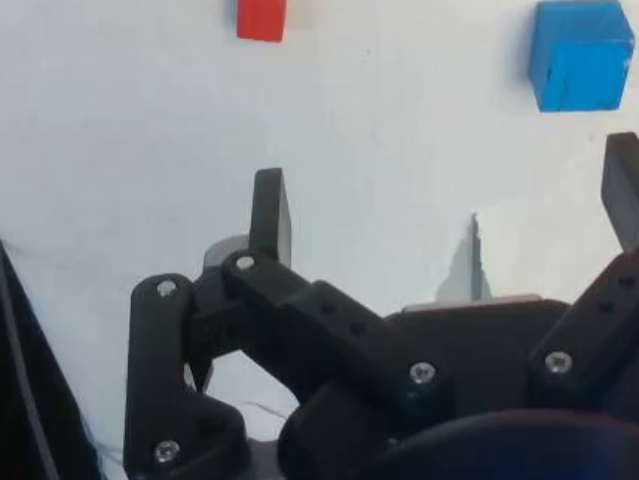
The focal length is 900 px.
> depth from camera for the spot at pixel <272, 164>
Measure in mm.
663
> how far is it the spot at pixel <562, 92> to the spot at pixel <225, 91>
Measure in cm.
22.2
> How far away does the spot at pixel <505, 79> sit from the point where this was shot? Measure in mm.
611
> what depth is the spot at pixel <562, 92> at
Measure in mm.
559
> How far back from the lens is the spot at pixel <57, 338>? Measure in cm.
80.1
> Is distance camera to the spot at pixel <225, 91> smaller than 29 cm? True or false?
False
